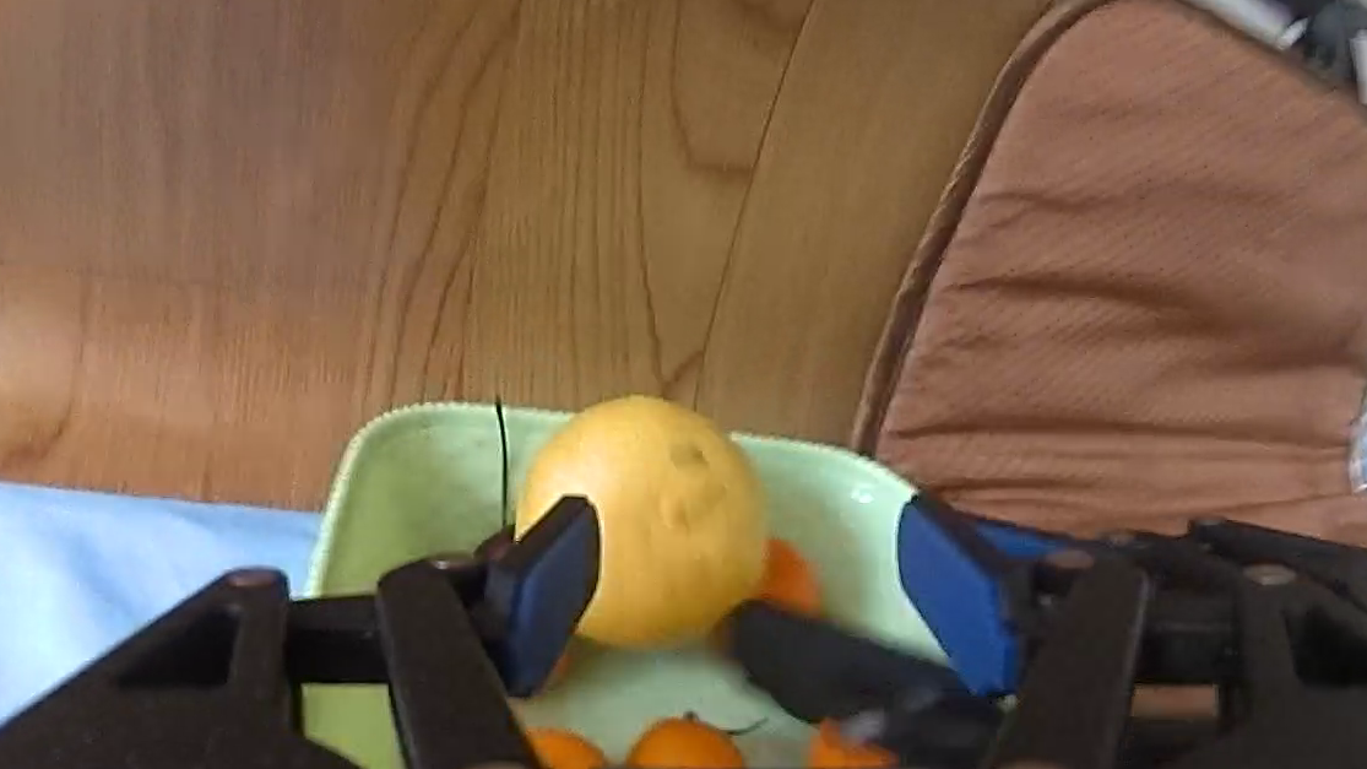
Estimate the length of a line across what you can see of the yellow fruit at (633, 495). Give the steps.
Real size ≈ 6.7 cm
Endpoints: (584, 412), (712, 627)
Size in pixels = √((712 − 584)² + (627 − 412)²) = 250 px
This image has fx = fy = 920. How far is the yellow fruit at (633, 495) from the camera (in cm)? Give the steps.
Distance from the camera = focal length × real size ÷ size in pixels = 920 × 6.7 ÷ 250 = 24.7 cm
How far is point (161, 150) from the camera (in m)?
0.24
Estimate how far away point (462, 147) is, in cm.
27.4
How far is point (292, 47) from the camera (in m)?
0.23
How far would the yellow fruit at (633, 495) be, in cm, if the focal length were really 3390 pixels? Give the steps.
Distance from the camera = focal length × real size ÷ size in pixels = 3390 × 6.7 ÷ 250 = 90.9 cm
